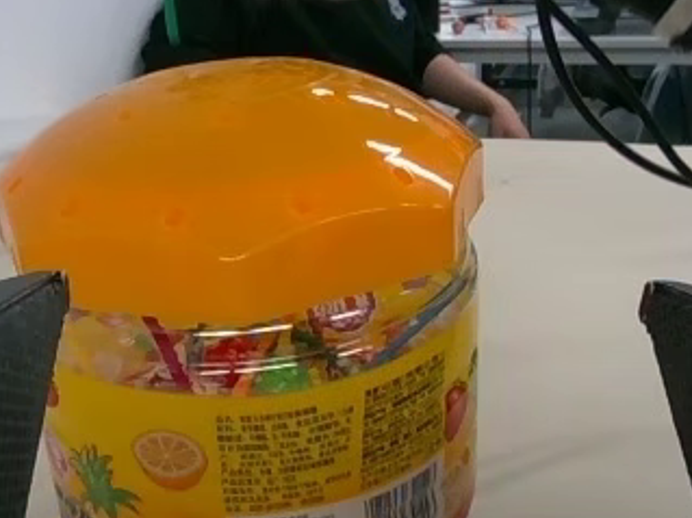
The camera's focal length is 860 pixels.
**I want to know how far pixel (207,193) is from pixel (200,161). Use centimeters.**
1.0

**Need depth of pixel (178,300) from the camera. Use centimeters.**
19.1

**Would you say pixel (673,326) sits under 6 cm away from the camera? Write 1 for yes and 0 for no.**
0

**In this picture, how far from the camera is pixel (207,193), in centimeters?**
19.0

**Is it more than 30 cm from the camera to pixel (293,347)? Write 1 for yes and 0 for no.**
0

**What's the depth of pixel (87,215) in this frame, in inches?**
7.8

